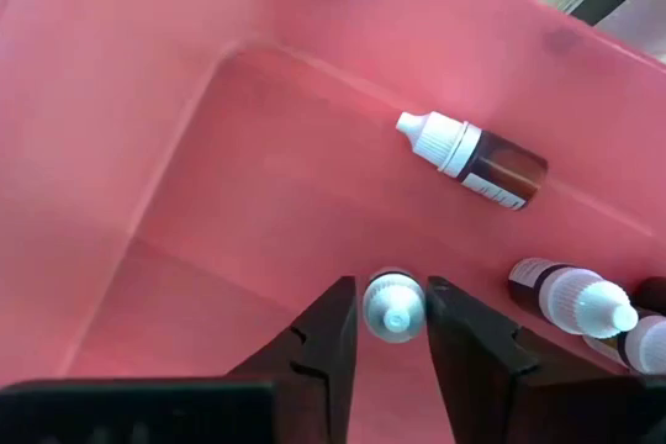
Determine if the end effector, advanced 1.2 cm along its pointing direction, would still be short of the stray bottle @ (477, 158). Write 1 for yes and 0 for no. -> 1
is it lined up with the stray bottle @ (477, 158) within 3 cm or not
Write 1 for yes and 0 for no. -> 0
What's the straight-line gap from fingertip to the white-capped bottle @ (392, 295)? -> Distance is 0.9 cm.
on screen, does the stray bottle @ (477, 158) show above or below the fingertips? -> In the picture, the stray bottle @ (477, 158) is above the fingertips.
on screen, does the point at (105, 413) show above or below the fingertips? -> The point at (105, 413) appears below the fingertips in the frame.
